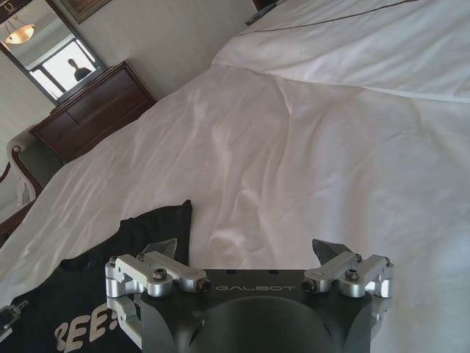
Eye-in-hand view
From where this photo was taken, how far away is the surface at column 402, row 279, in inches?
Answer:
10.7 in
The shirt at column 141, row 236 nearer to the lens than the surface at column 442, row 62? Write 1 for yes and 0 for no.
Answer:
0
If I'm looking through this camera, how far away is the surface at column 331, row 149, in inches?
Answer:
17.7 in
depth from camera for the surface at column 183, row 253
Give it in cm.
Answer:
46.6 cm
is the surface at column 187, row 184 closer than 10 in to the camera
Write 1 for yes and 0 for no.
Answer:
0
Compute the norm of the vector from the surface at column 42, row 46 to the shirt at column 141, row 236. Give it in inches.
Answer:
127.0 in
